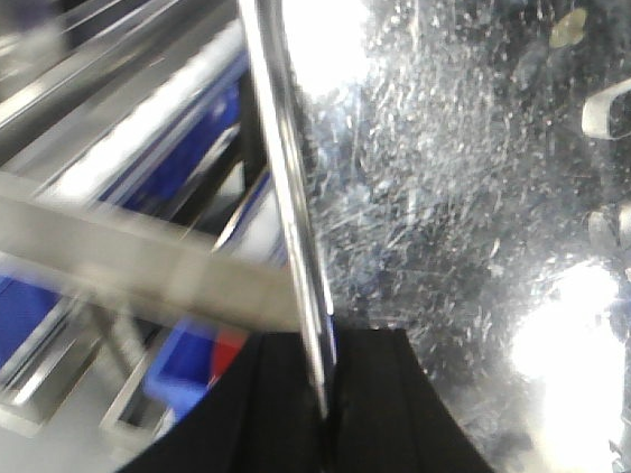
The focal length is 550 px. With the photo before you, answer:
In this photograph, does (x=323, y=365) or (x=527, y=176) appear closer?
(x=323, y=365)

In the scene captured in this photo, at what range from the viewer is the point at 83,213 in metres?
0.390

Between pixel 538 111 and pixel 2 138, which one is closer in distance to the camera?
pixel 538 111

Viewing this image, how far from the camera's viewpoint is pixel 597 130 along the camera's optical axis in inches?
5.97

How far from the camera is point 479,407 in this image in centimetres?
17.0

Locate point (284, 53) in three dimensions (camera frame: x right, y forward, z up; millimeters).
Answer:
(-8, 132, 44)

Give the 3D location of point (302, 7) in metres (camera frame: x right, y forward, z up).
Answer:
(-0.003, 0.132, 0.055)

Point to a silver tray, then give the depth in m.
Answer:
(454, 220), 0.154 m

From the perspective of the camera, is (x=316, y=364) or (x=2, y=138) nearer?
(x=316, y=364)

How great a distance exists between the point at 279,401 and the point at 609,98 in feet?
0.401

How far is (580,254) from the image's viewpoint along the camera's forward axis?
6.38 inches

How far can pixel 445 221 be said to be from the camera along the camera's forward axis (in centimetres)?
15.4

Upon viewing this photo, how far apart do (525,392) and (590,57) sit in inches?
3.82

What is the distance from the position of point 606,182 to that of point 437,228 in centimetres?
4.9

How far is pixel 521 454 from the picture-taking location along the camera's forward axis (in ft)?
0.570

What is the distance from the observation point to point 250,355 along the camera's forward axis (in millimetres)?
101

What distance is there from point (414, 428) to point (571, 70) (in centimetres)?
11.1

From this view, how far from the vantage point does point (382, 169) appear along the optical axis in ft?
0.478

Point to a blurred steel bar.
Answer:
[129, 254]
